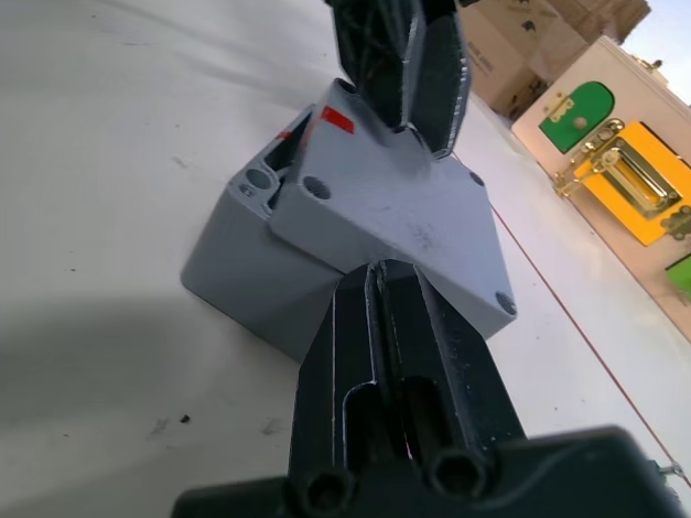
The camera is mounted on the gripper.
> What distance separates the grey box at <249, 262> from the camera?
around 4.2 in
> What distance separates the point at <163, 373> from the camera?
around 4.2 in
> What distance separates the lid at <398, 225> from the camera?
around 4.1 in
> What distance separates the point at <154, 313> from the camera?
around 4.5 in
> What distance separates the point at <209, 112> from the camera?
around 7.4 in
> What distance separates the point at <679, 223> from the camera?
around 13.4 in
